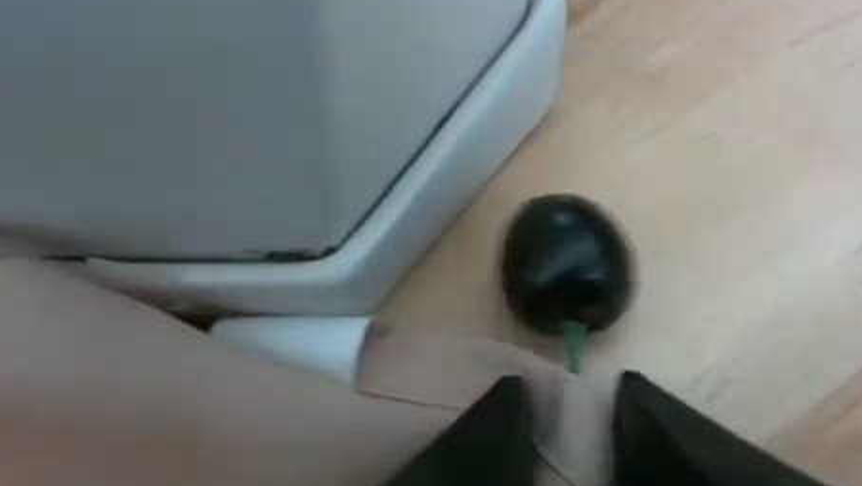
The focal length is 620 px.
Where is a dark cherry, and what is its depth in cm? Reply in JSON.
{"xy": [568, 282], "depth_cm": 10.4}
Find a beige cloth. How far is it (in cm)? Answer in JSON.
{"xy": [85, 416], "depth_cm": 10.5}
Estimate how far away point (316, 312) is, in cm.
10.6
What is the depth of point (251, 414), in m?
0.11
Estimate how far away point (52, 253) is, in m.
0.10
